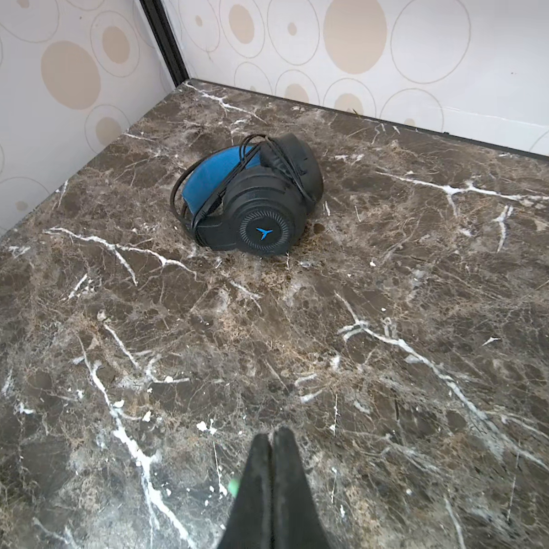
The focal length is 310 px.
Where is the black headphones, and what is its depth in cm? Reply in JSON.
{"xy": [263, 181], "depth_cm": 33.2}
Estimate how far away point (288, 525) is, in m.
0.060
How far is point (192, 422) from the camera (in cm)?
31.3
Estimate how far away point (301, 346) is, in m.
0.333
